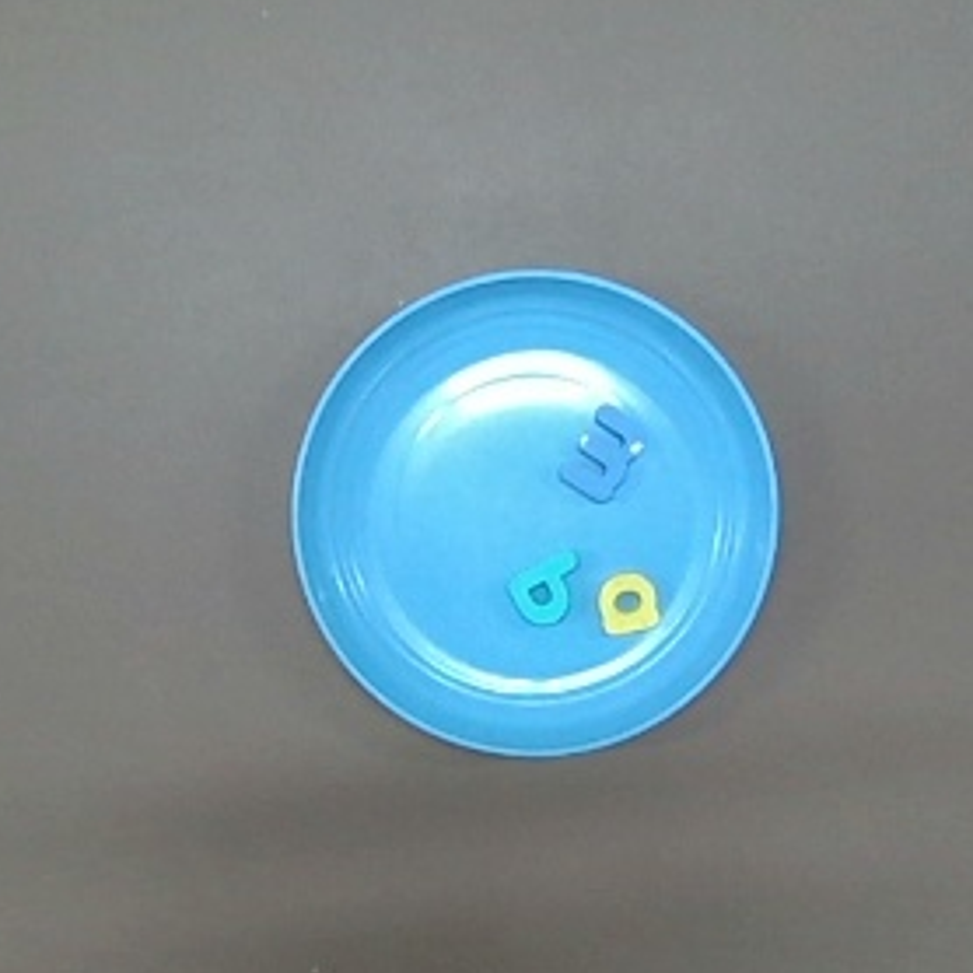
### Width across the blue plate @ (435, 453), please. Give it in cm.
19.7 centimetres

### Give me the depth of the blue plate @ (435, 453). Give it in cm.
56.5 centimetres

